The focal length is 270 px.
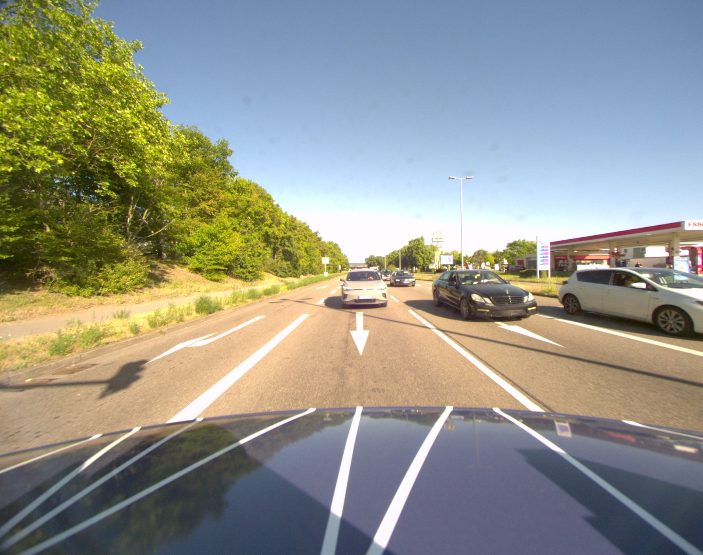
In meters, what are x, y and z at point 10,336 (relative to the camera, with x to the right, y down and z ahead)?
(-8.27, 1.44, 6.76)

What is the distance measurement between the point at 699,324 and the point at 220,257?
77.8ft

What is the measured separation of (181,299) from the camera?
48.0ft

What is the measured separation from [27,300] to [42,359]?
6.47m

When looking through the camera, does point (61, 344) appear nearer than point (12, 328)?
Yes

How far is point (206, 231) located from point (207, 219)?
2072 millimetres

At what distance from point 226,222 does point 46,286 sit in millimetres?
12009

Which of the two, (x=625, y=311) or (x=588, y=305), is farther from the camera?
(x=588, y=305)

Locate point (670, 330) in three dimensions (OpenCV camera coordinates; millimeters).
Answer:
(6728, 1116, 5412)

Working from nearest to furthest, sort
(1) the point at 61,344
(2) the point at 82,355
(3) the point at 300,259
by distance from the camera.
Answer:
(1) the point at 61,344, (2) the point at 82,355, (3) the point at 300,259

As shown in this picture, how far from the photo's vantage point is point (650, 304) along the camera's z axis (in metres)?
5.74

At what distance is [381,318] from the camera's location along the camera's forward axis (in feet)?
30.0

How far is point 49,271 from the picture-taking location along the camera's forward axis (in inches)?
404

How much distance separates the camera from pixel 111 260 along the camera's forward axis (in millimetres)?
12604

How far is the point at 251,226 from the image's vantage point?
2568 cm

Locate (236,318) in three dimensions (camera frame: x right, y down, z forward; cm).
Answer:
(-442, 157, 1044)

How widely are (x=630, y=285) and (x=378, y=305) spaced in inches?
301

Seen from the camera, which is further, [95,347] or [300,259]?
[300,259]

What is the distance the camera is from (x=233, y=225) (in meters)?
25.0

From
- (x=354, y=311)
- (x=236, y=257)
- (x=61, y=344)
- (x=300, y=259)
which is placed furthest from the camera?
(x=300, y=259)

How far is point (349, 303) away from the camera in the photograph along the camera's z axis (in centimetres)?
1030

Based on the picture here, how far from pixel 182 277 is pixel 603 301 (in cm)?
2208

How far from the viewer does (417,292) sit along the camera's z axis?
60.8 ft
